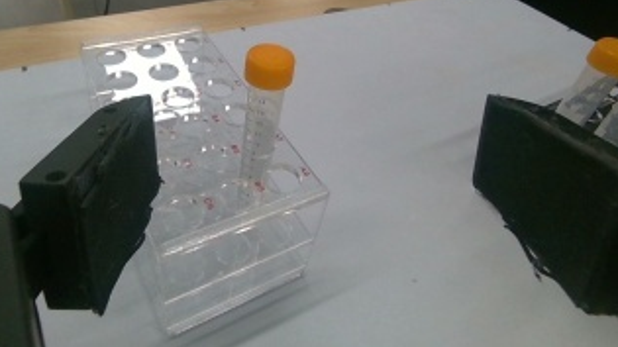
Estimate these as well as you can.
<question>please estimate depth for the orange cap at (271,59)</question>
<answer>0.177 metres</answer>
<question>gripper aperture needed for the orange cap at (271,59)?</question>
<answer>0.019 metres</answer>
